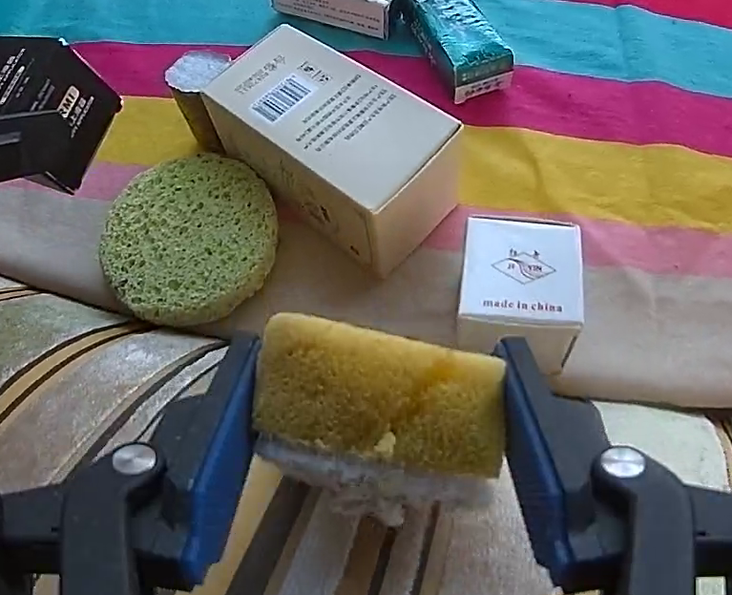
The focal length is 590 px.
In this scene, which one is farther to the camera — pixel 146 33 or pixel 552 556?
pixel 146 33

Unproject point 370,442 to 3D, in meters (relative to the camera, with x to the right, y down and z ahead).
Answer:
(0.001, 0.026, 0.103)

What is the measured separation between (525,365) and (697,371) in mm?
143

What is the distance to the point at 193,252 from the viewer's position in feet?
0.748

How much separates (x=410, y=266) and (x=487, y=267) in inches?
2.10

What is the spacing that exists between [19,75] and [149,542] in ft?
0.496

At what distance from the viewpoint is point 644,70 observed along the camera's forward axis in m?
0.268

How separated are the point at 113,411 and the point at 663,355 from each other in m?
0.195

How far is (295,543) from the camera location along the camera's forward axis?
128mm

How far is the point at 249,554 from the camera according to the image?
4.91 inches

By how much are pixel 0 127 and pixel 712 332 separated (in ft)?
0.855

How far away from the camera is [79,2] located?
335 mm

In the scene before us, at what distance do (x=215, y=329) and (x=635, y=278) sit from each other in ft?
0.561

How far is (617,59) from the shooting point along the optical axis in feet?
0.896

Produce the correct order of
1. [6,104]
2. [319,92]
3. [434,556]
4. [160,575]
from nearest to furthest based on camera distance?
[160,575] → [434,556] → [6,104] → [319,92]

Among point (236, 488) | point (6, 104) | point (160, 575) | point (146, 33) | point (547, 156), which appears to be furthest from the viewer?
point (146, 33)

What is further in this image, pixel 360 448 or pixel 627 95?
pixel 627 95

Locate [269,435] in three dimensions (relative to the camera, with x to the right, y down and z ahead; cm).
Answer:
(-1.8, 2.6, 10.6)

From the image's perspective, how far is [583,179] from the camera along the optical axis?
0.244 metres

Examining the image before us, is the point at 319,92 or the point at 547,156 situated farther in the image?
the point at 547,156

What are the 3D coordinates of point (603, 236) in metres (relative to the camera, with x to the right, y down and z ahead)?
(0.100, -0.023, 0.232)

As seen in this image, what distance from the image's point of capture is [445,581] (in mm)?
122

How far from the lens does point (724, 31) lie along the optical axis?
0.279 m
